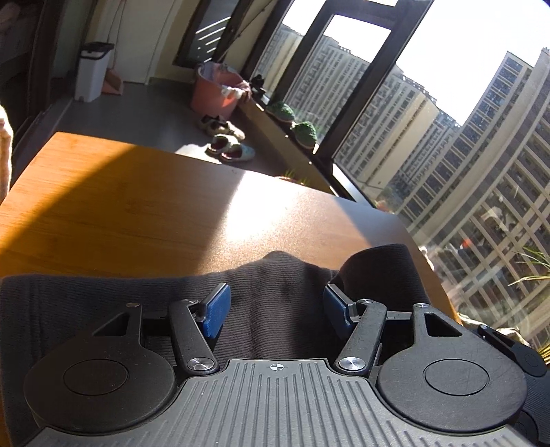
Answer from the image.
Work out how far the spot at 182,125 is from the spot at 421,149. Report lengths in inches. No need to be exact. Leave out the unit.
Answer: 57
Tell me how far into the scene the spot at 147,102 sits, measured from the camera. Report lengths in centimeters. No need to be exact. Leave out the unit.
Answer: 159
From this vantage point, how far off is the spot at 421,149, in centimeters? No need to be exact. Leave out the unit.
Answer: 104
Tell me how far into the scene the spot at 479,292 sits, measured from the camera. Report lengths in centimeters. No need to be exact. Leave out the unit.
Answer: 84
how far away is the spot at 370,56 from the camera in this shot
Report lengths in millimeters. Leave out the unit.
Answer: 1161
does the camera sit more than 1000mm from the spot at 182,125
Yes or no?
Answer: Yes.
